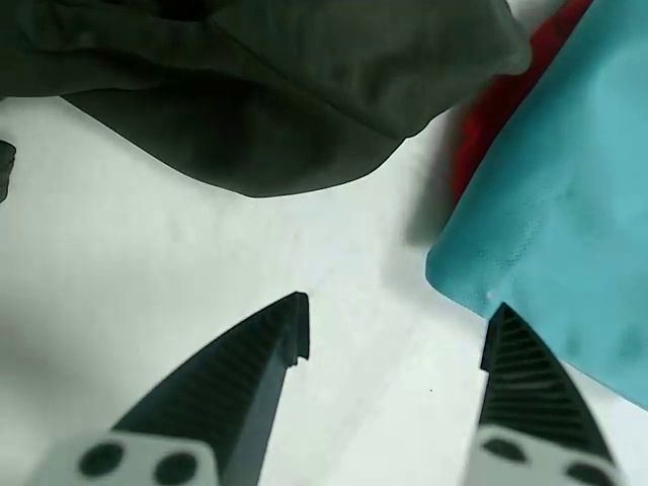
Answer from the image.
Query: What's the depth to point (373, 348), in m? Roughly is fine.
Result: 0.23 meters.
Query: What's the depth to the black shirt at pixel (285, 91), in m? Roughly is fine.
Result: 0.18 meters.
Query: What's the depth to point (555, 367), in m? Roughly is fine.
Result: 0.10 meters.
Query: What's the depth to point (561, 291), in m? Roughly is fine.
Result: 0.18 meters.
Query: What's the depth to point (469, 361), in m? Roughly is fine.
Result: 0.24 meters.
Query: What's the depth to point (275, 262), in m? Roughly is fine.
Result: 0.21 meters.
